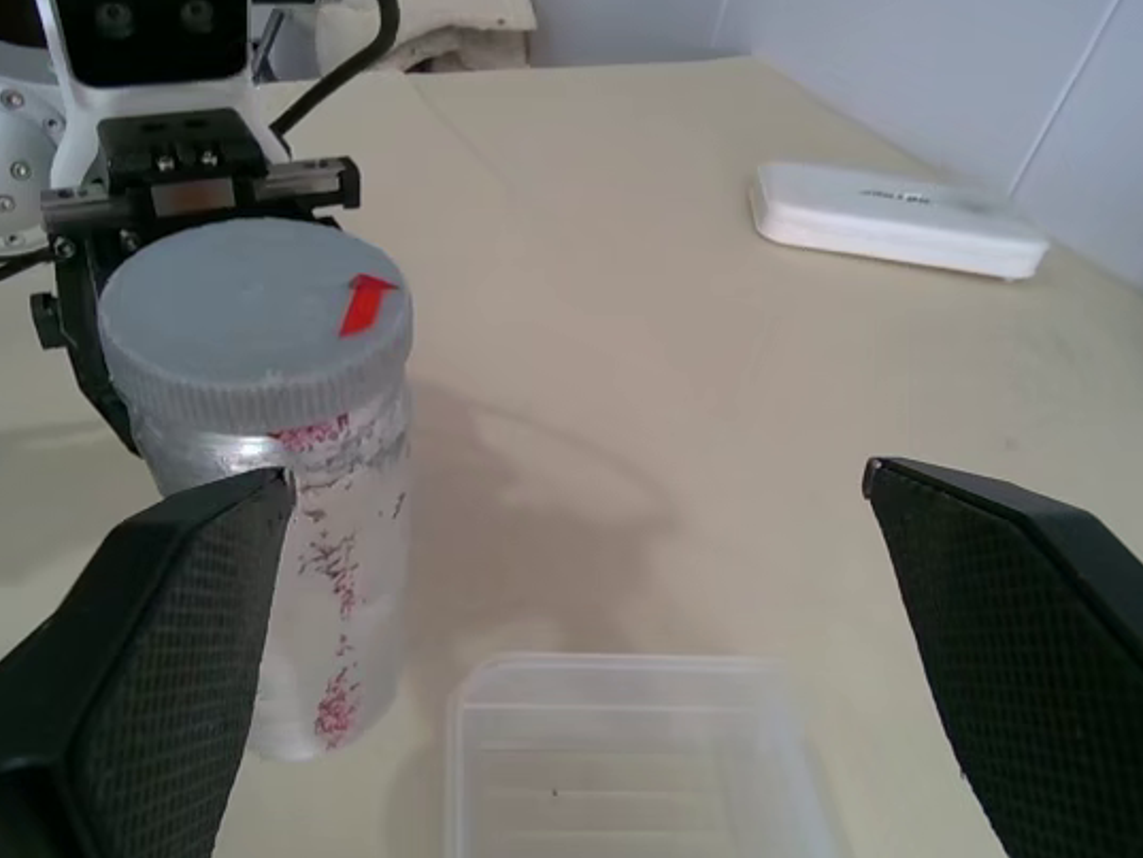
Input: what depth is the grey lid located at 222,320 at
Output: 0.136 m
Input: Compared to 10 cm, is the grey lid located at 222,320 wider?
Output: No
